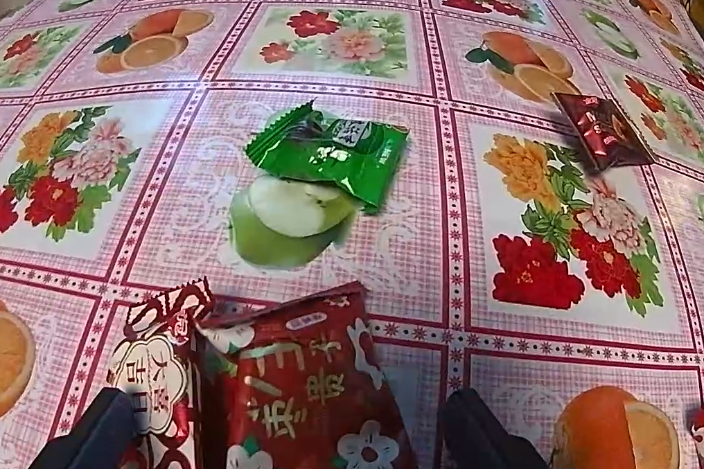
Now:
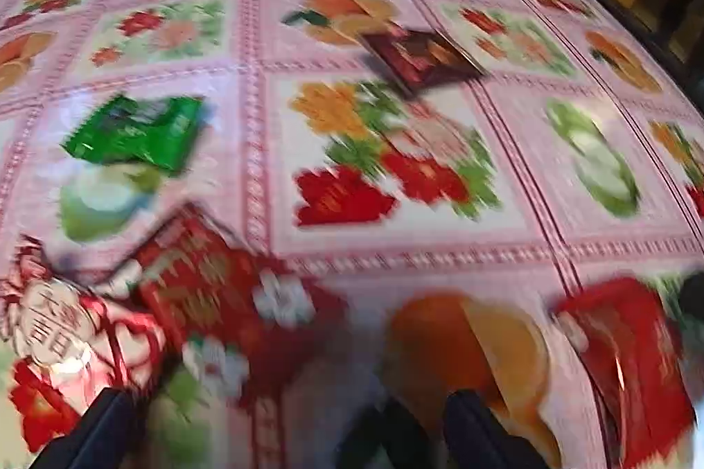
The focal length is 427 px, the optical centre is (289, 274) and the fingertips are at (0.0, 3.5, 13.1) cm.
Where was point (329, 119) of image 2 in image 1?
[522, 181]
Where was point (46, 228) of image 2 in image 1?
[211, 237]
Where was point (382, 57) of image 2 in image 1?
[574, 122]
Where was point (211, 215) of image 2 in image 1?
[412, 267]
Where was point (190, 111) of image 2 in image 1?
[394, 142]
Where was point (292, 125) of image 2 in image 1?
[487, 180]
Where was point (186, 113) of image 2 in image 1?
[391, 145]
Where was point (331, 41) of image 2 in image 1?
[516, 90]
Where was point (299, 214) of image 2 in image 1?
[497, 283]
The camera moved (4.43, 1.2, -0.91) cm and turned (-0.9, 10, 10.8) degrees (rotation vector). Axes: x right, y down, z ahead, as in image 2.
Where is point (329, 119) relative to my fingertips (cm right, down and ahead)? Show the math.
Match in image 1: (522, 181)
Lens distortion: too large to triangulate
Estimated depth ≈ 18.5 cm
Right of the camera ≈ 1.8 cm
Down from the camera ≈ -7.1 cm
Offset = (right, down, depth) − fingertips = (1.8, -7.1, 18.5) − (0.0, 3.5, 13.1) = (1.8, -10.6, 5.4) cm
Between the fingers? no
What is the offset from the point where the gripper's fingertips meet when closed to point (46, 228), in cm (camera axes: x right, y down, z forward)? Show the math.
Match in image 1: (211, 237)
Lens distortion: too large to triangulate
Estimated depth ≈ 15.7 cm
Right of the camera ≈ -10.1 cm
Down from the camera ≈ -1.9 cm
Offset = (right, down, depth) − fingertips = (-10.1, -1.9, 15.7) − (0.0, 3.5, 13.1) = (-10.1, -5.4, 2.6) cm
Between the fingers? no
